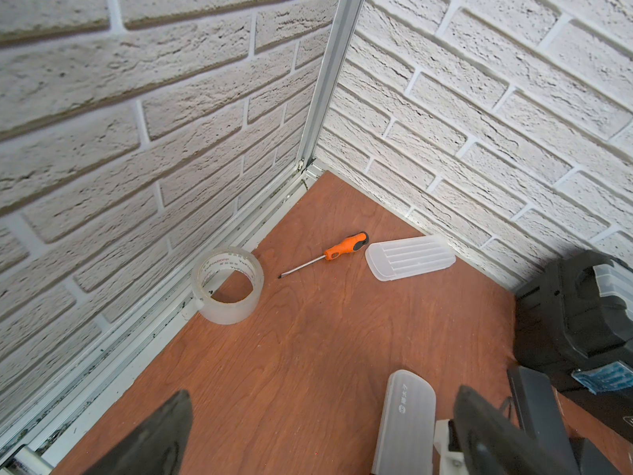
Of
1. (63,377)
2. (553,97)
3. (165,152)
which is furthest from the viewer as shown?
(553,97)

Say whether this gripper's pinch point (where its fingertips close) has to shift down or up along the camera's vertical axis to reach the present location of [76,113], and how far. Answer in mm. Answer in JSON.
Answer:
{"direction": "up", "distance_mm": 135}

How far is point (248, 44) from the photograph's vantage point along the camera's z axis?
12.32 inches

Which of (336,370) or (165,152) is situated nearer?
(165,152)

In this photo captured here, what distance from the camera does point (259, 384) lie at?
35.4 cm

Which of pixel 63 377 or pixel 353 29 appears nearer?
pixel 63 377

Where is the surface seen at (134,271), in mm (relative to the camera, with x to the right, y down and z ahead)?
(-232, 41, 348)

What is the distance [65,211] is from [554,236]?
0.767m

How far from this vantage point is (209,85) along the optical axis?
294 mm

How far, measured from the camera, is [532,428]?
404 millimetres

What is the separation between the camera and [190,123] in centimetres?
29.9

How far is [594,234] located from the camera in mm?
500

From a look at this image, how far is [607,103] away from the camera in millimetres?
394

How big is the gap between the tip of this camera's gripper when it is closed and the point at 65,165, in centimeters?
24.7

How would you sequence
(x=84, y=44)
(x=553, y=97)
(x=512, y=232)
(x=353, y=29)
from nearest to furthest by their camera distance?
(x=84, y=44) → (x=553, y=97) → (x=353, y=29) → (x=512, y=232)

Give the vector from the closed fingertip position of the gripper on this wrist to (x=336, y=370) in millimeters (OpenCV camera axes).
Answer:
(27, 133, 297)

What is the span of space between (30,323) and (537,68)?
2.324 feet

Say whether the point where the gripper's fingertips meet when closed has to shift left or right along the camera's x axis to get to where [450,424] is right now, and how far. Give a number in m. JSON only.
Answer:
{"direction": "right", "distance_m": 0.157}

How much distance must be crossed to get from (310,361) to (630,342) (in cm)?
46.7

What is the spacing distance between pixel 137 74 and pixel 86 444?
1.174ft

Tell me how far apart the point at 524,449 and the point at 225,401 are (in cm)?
34.9

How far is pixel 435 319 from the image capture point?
1.620 ft

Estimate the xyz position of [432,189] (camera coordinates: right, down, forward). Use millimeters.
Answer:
(269, -103, 610)

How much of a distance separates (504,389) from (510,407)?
0.026 meters

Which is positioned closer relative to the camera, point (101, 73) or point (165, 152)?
point (101, 73)

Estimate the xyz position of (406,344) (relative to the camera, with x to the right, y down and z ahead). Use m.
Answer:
(0.154, 0.173, 0.447)

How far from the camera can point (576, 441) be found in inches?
16.41
